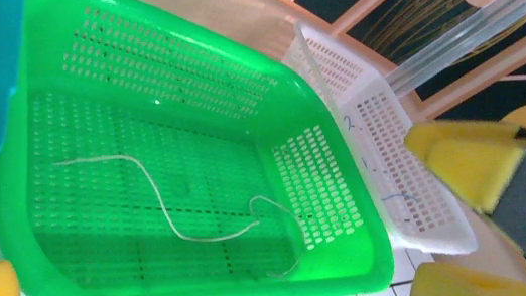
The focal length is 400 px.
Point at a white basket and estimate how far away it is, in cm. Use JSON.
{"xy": [425, 217], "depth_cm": 60.6}
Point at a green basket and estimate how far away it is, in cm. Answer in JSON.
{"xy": [123, 79], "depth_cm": 39.3}
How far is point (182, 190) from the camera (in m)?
0.394
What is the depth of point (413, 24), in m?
0.720
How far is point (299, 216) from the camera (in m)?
0.466
